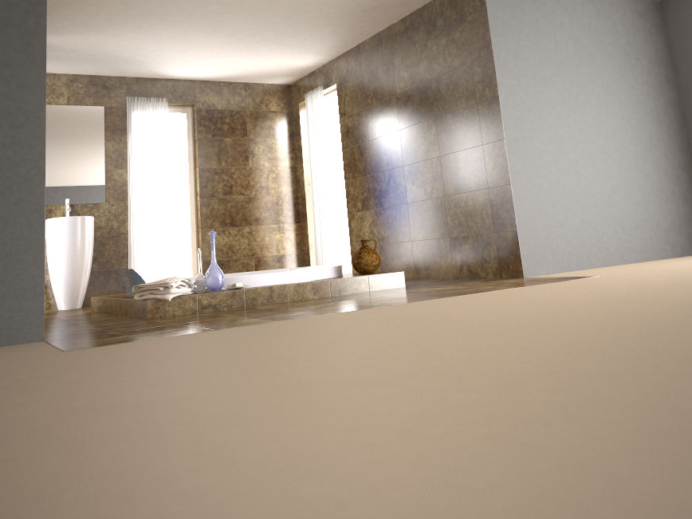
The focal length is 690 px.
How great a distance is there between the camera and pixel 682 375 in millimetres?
1484

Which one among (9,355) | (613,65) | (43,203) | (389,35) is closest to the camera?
(9,355)

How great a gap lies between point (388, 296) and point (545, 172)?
6.14 feet

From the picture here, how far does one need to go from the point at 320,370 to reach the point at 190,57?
19.4ft

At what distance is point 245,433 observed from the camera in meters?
1.37

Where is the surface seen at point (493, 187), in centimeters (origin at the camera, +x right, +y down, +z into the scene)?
(119, -57, 555)

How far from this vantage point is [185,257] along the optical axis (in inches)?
418

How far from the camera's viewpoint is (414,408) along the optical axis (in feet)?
4.69

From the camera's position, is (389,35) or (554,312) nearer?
(554,312)

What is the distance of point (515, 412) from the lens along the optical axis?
52.0 inches

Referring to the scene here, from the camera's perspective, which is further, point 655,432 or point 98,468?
point 98,468

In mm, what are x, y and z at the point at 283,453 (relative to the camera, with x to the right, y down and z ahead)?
(-100, 301, 1209)

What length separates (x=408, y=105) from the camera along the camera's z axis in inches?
254

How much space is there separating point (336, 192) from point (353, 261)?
308 centimetres

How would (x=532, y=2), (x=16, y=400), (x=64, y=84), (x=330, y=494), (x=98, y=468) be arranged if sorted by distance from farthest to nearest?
(x=64, y=84) → (x=532, y=2) → (x=16, y=400) → (x=98, y=468) → (x=330, y=494)

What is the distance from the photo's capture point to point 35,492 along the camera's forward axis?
44.6 inches

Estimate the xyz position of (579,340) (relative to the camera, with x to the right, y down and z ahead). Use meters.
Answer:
(0.67, 0.22, 2.09)

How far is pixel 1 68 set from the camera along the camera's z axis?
3633 mm

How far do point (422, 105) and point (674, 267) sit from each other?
254cm

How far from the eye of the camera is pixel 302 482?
1.05m

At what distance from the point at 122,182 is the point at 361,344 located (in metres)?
5.92

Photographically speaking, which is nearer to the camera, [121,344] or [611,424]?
[611,424]

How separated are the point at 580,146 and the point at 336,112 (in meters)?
3.61
